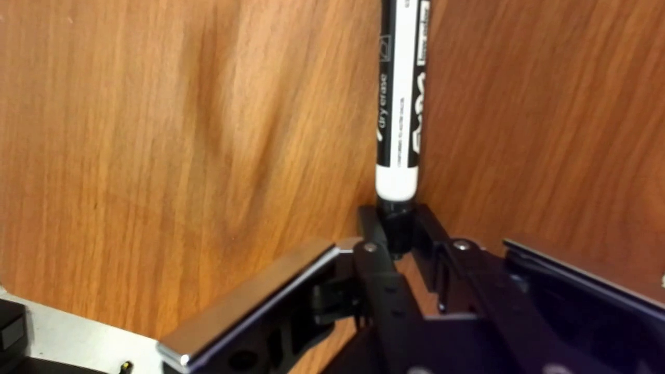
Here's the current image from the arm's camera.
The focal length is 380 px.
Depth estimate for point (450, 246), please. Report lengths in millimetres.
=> 127
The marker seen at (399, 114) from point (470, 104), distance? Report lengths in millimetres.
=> 33
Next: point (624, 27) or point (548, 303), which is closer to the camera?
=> point (548, 303)
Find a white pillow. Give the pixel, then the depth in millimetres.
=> no white pillow in view
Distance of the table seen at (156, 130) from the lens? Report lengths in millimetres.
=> 172
